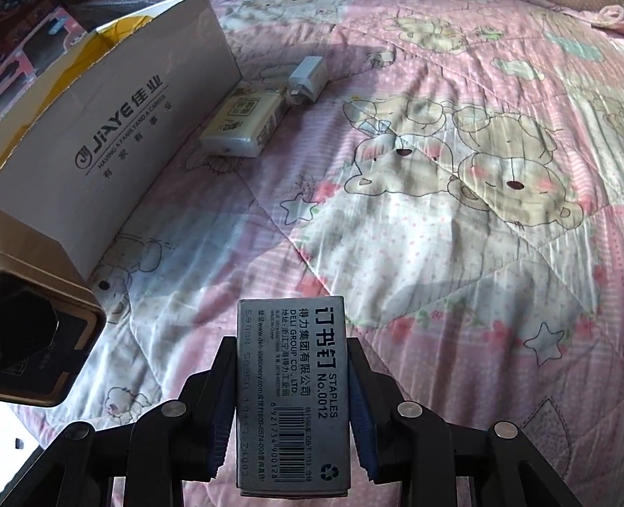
The z-distance from the camera to the point at (228, 60) is 30.6 cm.
The distance between the lens and the point at (416, 225) is 20.1 cm.
In this photo, of the point at (228, 494) and the point at (39, 277), the more distant one is the point at (228, 494).
